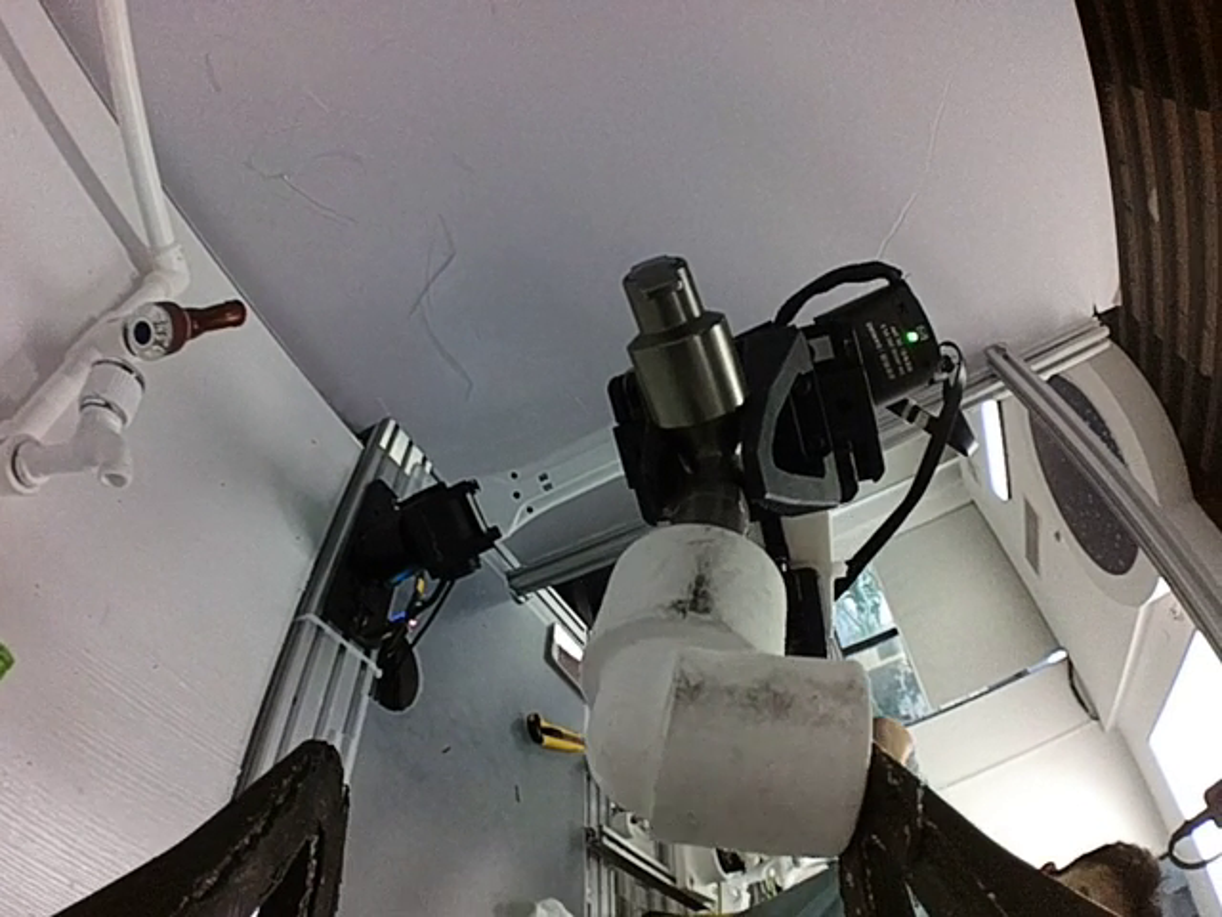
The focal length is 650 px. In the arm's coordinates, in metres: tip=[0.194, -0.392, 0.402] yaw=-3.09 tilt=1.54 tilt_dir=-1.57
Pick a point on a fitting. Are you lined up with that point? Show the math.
Fitting: at (716, 709)
Where the gripper would land if lowered straight down: (596, 776)
Gap right in the picture ≈ -0.008 m (measured in the arm's xy plane; from this camera angle, the point appears right of the landing spot)
Gap up in the picture ≈ -0.002 m
Picture right, in the arm's axes = (cos(yaw), sin(yaw)) = (cos(-3.09), sin(-3.09)) = (-0.999, -0.052)
Picture up, in the arm's axes = (-sin(yaw), cos(yaw)) = (0.052, -0.999)
Move = gap right × picture right + gap up × picture up = -0.008 × (-0.999, -0.052) + (-0.002) × (0.052, -0.999) = (0.008, 0.002) m
New position = tip + move = (0.194, -0.392) + (0.008, 0.002) = (0.202, -0.390) m
Distance to move = √(0.008² + 0.002²) = 0.008 m
Lined up (within 0.02 m)? 0.008 < 0.02, so yes
